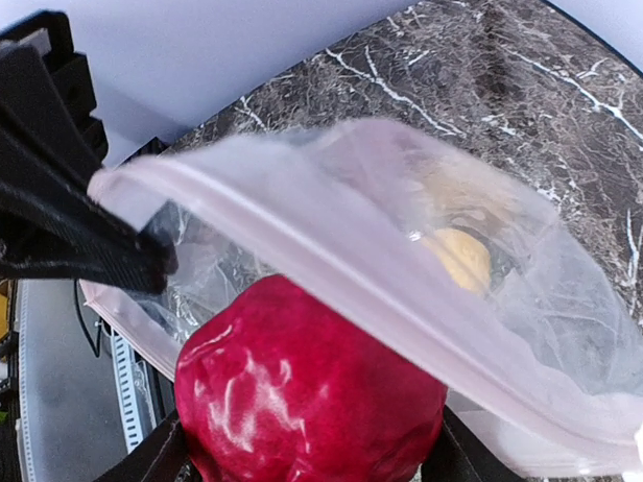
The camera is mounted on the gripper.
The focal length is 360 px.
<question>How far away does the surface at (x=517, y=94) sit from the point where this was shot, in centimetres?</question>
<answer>36.5 cm</answer>
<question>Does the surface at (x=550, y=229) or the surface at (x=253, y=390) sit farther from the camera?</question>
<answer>The surface at (x=550, y=229)</answer>
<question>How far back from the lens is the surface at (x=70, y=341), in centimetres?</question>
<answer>49.9 cm</answer>
